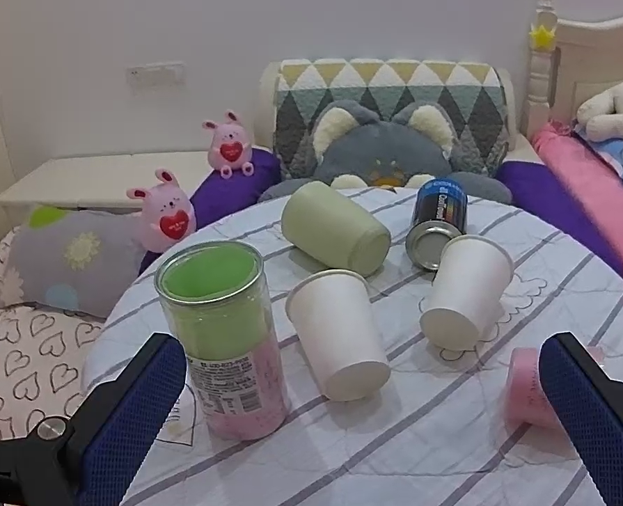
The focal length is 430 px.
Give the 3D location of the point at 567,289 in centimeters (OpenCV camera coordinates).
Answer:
(26.7, 4.4, 39.4)

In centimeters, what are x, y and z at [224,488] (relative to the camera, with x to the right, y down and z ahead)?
(-6.3, 16.1, 25.8)

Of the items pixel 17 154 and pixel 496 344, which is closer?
pixel 496 344

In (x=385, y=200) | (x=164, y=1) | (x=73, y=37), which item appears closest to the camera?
(x=385, y=200)

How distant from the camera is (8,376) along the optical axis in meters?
0.858

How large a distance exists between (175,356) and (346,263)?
0.326 metres

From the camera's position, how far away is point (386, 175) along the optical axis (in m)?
1.020

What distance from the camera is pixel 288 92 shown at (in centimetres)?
115.8

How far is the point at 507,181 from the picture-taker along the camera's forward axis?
3.187 feet

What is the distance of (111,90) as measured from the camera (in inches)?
55.89

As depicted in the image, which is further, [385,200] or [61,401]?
[61,401]

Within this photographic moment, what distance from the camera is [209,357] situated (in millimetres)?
246

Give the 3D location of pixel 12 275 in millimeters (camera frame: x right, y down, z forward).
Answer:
(-930, 94, 1094)

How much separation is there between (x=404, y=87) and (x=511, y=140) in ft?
1.138

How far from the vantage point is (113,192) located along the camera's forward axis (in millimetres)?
1281

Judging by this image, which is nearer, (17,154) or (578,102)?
(578,102)

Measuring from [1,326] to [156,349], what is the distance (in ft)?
4.178

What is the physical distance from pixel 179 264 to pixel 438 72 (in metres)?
1.098

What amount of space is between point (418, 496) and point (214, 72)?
1.380 meters

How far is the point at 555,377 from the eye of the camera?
0.095 metres

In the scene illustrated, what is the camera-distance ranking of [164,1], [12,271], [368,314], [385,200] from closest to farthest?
[368,314] → [385,200] → [12,271] → [164,1]

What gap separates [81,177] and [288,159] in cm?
82.9

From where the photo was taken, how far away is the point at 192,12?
121.4 centimetres
